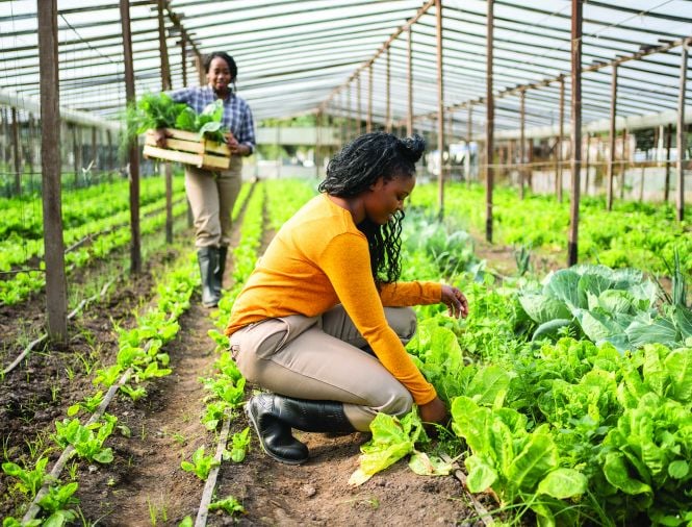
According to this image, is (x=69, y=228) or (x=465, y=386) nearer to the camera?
(x=465, y=386)

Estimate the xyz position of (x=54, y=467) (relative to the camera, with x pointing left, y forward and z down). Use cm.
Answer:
(108, 258, 75)

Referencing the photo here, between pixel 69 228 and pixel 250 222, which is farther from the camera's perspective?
pixel 250 222

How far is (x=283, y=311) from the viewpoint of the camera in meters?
2.80

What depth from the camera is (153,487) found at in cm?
266

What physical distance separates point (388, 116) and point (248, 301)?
35.7 feet

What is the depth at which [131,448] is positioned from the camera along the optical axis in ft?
9.74

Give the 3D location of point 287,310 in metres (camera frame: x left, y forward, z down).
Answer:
(0.23, 2.81, 0.19)

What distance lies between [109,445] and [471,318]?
6.48 ft

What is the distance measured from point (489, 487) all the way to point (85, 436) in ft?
4.99

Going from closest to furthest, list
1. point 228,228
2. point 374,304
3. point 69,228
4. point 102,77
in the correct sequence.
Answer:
point 374,304 → point 228,228 → point 69,228 → point 102,77

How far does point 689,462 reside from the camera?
1.99 m

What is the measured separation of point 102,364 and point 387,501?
7.38 feet

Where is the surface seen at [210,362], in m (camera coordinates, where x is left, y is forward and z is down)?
(0.81, 4.17, 0.59)

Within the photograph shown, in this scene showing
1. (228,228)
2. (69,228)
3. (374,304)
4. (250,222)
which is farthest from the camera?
(250,222)

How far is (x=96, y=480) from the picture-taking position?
2572mm

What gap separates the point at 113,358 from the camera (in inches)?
161

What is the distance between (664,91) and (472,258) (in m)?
6.84

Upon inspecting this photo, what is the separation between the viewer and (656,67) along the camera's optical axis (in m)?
9.50

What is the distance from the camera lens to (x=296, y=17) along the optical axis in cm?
923

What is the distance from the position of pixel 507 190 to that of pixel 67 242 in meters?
13.3

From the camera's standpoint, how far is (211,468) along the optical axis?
2.62m

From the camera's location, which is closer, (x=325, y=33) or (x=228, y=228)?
(x=228, y=228)
